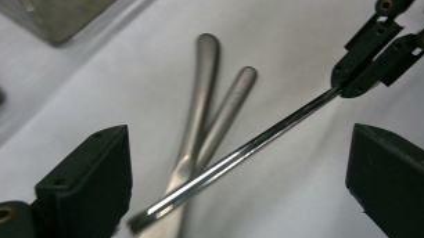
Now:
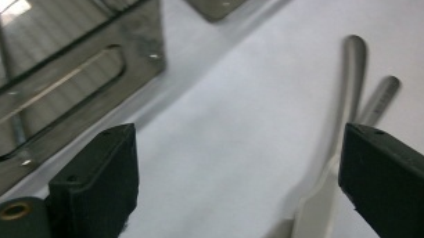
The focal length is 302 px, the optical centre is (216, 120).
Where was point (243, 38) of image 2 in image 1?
[91, 56]
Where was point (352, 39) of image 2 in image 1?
[204, 37]
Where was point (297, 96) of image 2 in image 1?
[149, 104]
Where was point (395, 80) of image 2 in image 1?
[252, 71]
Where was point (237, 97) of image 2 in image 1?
[84, 117]
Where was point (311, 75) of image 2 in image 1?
[163, 81]
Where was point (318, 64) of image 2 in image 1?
[170, 68]
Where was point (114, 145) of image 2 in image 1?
on the gripper
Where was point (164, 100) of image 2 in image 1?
[2, 135]
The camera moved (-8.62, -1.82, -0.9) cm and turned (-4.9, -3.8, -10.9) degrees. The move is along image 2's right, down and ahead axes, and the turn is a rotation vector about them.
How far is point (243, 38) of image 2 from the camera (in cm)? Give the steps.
In image 1: (91, 56)
Lens distortion: small
With the camera's turn undone = (91, 56) rotated by (4.9, 3.8, 10.9) degrees = (128, 10)
Parallax in x = 128 - 243 = -115 px
Pixels from centre = 128 - 216 = -88 px
Depth = (focal length * move right - pixels from centre * move ahead) / parallax = (302 * (-8.62) - (-88) * (-0.9)) / (-115) = (-2603.24 - 79.2) / (-115) = -2682.44 / (-115) = 23.3 cm
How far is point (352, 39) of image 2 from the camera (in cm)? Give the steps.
In image 1: (204, 37)
Lens distortion: small
With the camera's turn undone = (204, 37) rotated by (4.9, 3.8, 10.9) degrees = (243, 10)
Parallax in x = 243 - 352 = -109 px
Pixels from centre = 243 - 216 = 27 px
Depth = (focal length * move right - pixels from centre * move ahead) / parallax = (302 * (-8.62) - 27 * (-0.9)) / (-109) = (-2603.24 - (-24.3)) / (-109) = -2578.94 / (-109) = 23.7 cm
